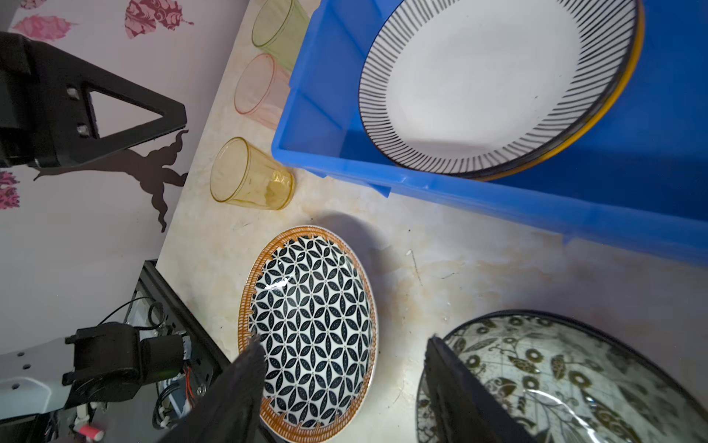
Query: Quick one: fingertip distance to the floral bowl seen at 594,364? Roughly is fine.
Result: around 13 centimetres
